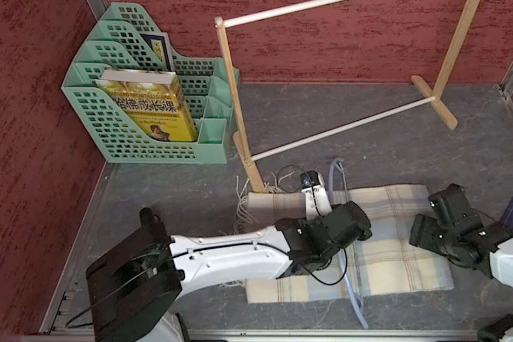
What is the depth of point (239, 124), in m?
0.901
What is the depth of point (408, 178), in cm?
102.7
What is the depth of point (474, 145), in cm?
109.7
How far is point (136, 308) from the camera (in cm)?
42.6
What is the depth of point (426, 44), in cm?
115.8
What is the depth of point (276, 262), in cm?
55.0
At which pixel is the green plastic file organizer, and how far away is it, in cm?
(141, 102), 90.1 cm
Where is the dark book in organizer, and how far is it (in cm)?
(160, 41), 110.2 cm
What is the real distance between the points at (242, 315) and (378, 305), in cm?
28.7
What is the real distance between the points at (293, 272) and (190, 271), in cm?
18.8
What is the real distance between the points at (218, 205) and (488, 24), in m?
0.887
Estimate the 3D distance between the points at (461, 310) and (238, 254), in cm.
56.7
